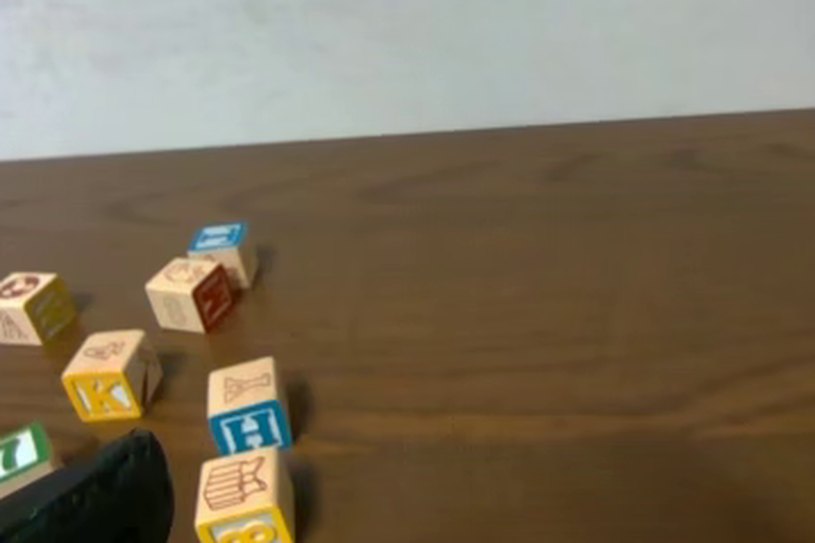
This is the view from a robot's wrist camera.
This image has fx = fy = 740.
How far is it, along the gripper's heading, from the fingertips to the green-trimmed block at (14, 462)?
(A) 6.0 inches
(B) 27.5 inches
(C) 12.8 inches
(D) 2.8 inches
(A) 6.0 inches
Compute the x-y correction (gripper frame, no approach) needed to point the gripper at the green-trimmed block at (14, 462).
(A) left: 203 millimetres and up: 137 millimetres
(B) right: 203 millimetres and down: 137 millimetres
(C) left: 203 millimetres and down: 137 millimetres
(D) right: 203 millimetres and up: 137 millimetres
(C) left: 203 millimetres and down: 137 millimetres
